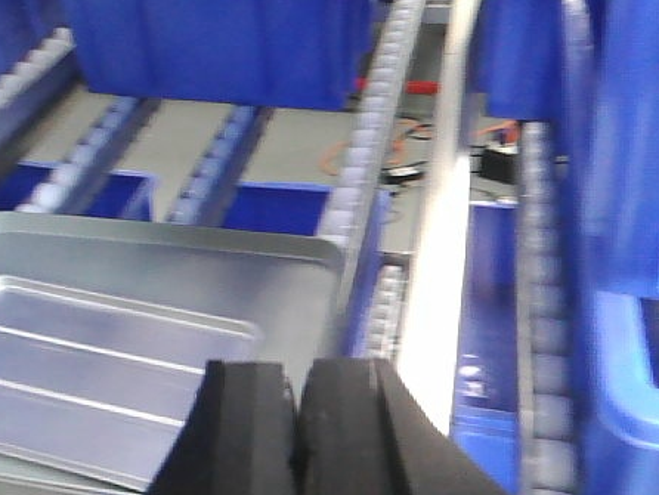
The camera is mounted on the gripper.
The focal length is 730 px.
Input: please estimate depth for the silver tray at (70, 361)
A rough figure will do. Spell it out.
Output: fifty-two centimetres
Input: Tell me the distance from the camera to the spot at (39, 334). A rough figure will do. Spell it out.
Output: fifty-four centimetres
Input: From the camera's point of view, which is nearer: the spot at (89, 494) or the spot at (117, 377)?
Output: the spot at (89, 494)
Input: Work out how far the spot at (404, 345) is from the camera's viewpoint. A rough figure will do. Spell it out.
Output: forty-nine centimetres
Input: The spot at (84, 362) — depth? A rough figure will do. Spell it out.
Output: fifty-two centimetres
Input: camera to the spot at (89, 373) distance pls
A rough figure will do. Spell it out.
Output: fifty-one centimetres
